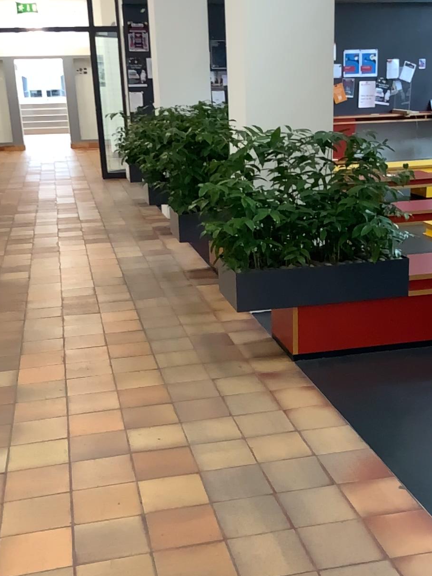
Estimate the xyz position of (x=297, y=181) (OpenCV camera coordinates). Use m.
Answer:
(0.45, -0.58, 4.18)

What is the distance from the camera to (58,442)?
336 centimetres

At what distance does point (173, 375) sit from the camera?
4.08 metres

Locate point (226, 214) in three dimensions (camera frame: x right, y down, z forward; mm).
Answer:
(58, -398, 4146)

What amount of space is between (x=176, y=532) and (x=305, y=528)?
1.48 ft

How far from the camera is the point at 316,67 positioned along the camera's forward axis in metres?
4.87

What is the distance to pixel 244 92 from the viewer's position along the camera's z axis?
483 centimetres

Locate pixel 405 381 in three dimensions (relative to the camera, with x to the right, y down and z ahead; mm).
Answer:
(980, 486, 3870)

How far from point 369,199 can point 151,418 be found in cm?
167

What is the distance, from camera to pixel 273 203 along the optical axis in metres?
4.09

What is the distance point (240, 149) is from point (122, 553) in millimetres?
2518

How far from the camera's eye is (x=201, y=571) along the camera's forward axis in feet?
7.88

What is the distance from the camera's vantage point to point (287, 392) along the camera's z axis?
12.5 ft

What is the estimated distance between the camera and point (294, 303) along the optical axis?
13.4ft

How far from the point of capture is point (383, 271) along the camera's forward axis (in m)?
4.23
